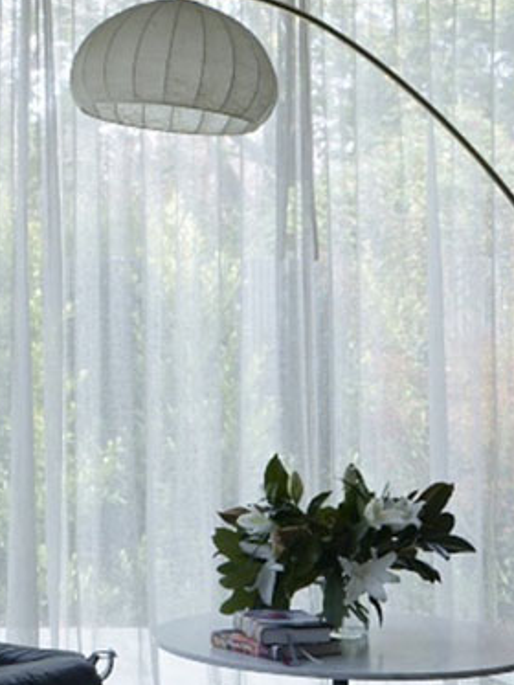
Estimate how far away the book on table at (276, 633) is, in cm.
448.4
